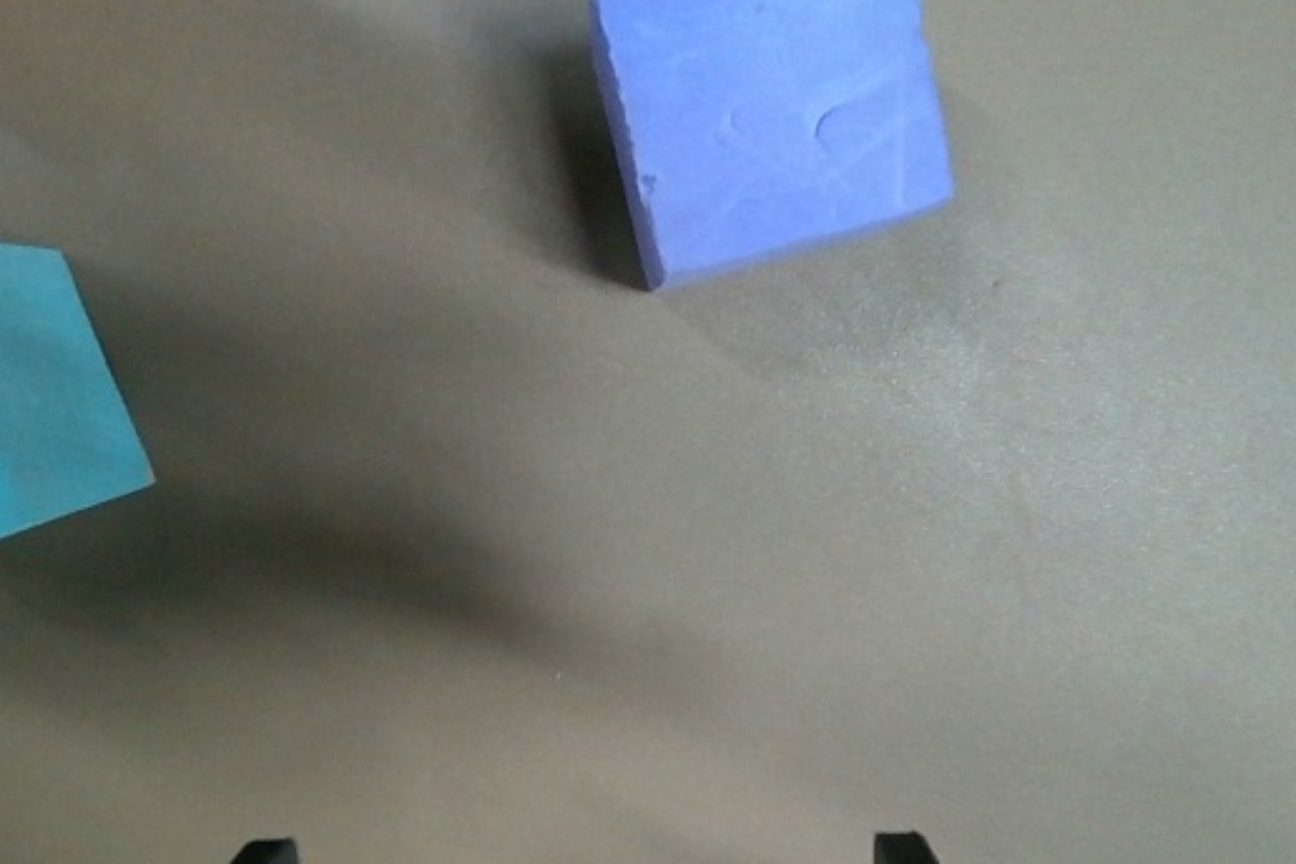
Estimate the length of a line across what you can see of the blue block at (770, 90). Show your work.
Actual size ~ 6.2 cm
Opposite edges: (613, 130), (927, 51)
Apparent size = sqrt((927 - 613)**2 + (130 - 51)**2) = 324 px
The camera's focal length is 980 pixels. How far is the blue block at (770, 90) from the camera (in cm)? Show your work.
Depth = focal length * actual size / apparent size = 980 * 6.2 / 324 = 18.8 cm
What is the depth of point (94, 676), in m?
0.25
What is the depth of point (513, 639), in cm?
25.8
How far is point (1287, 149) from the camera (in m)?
0.25
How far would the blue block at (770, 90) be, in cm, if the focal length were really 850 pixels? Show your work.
Depth = focal length * actual size / apparent size = 850 * 6.2 / 324 = 16.3 cm
